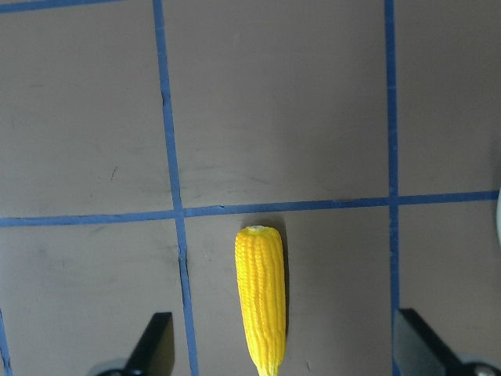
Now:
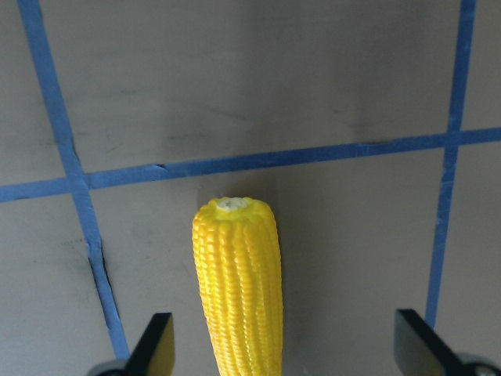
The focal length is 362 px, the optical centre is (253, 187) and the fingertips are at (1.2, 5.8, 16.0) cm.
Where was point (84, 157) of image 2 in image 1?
[183, 199]
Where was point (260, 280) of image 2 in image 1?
[269, 270]
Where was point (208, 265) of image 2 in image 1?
[241, 259]
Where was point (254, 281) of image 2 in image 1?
[265, 270]
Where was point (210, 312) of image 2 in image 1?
[241, 289]
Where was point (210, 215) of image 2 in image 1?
[244, 232]
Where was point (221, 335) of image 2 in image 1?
[246, 305]
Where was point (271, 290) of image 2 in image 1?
[276, 277]
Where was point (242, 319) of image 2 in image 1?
[258, 294]
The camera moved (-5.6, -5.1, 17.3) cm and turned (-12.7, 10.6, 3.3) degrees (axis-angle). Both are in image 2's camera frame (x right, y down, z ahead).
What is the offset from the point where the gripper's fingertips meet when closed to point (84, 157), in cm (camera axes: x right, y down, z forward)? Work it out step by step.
Match in image 1: (183, 199)
Lens distortion: small
Without the rotation = (183, 199) rotated by (12.7, -10.6, -3.3) degrees = (106, 123)
Disparity in y = 123 - 157 = -34 px
Pixels from centre = 123 - 187 = -64 px
Depth = (focal length * move down - pixels from centre * move ahead) / disparity = (362 * (-5.1) - (-64) * 17.3) / (-34) = (-1846.2 - (-1107.2)) / (-34) = -739 / (-34) = 21.7 cm
Right of the camera = (x - centre x) * depth / focal length = (84 - 253) * 21.7 / 362 = -10.1 cm
Down from the camera = (y - centre y) * depth / focal length = (157 - 187) * 21.7 / 362 = -1.8 cm
From the fingertips = (right, down, depth) - fingertips = (-10.1, -1.8, 21.7) - (1.2, 5.8, 16.0) = (-11.3, -7.6, 5.7) cm
Is that point where the fingertips would close? no
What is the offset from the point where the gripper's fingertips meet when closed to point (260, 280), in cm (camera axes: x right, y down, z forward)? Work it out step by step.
Match in image 1: (269, 270)
Lens distortion: small
Without the rotation = (269, 270) rotated by (12.7, -10.6, -3.3) degrees = (204, 189)
Disparity in y = 189 - 280 = -91 px
Pixels from centre = 189 - 187 = 2 px
Depth = (focal length * move down - pixels from centre * move ahead) / disparity = (362 * (-5.1) - 2 * 17.3) / (-91) = (-1846.2 - 34.6) / (-91) = -1880.8 / (-91) = 20.7 cm
Right of the camera = (x - centre x) * depth / focal length = (260 - 253) * 20.7 / 362 = 0.4 cm
Down from the camera = (y - centre y) * depth / focal length = (280 - 187) * 20.7 / 362 = 5.3 cm
From the fingertips = (right, down, depth) - fingertips = (0.4, 5.3, 20.7) - (1.2, 5.8, 16.0) = (-0.8, -0.5, 4.7) cm
Is that point where the fingertips would close? no
